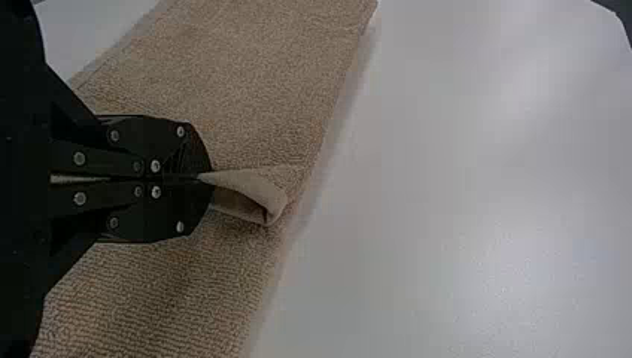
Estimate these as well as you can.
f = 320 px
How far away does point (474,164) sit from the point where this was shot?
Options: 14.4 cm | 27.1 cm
27.1 cm
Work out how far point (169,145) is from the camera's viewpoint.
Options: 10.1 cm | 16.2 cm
16.2 cm
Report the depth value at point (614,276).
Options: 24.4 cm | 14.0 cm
24.4 cm
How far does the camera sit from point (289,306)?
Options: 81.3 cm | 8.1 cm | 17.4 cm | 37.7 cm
17.4 cm
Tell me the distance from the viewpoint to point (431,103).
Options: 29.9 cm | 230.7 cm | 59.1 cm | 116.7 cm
29.9 cm
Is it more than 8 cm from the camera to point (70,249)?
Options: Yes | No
Yes
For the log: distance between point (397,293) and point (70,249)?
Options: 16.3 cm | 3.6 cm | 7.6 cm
16.3 cm
